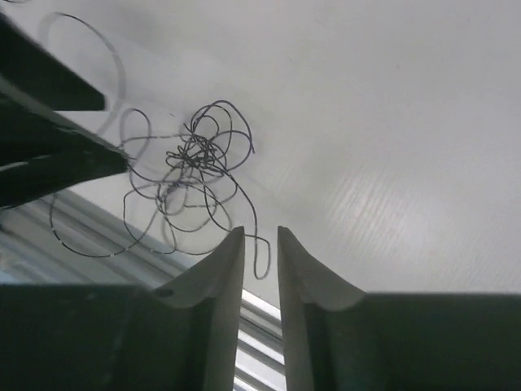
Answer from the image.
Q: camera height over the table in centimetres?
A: 32.5
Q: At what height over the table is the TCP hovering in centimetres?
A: 17.8
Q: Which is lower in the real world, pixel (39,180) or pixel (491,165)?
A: pixel (491,165)
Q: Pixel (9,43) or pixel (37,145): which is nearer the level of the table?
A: pixel (9,43)
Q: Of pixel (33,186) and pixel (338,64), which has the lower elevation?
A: pixel (338,64)
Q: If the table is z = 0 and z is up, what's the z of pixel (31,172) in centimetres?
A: 17.6
